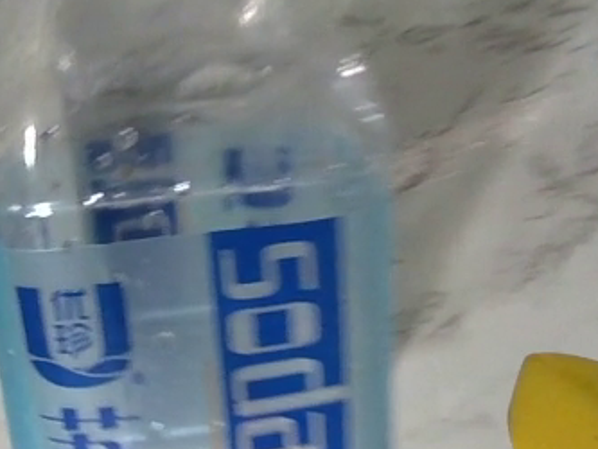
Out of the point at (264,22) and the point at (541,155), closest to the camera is the point at (264,22).
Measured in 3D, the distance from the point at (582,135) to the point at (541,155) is 0.4 in.
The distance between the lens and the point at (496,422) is 6.7 in.
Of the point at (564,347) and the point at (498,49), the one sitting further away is the point at (564,347).
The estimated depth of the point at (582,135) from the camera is 6.0 in.
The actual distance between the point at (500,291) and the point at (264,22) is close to 3.1 in.
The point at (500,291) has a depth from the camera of 6.3 in.
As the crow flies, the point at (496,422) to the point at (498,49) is 3.3 in.
